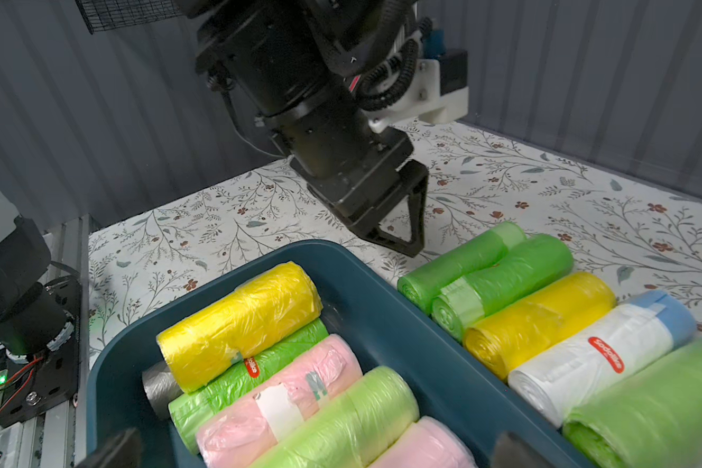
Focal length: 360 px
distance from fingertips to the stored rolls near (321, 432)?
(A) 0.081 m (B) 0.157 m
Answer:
(B) 0.157 m
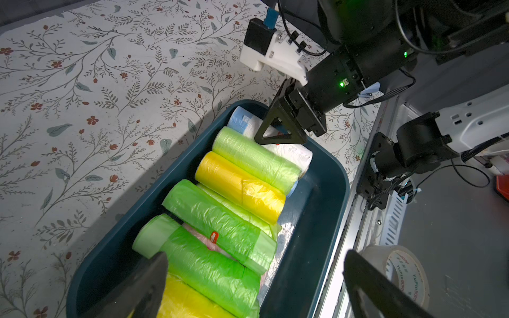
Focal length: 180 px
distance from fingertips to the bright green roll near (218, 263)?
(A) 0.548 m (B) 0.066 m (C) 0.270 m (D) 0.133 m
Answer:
(D) 0.133 m
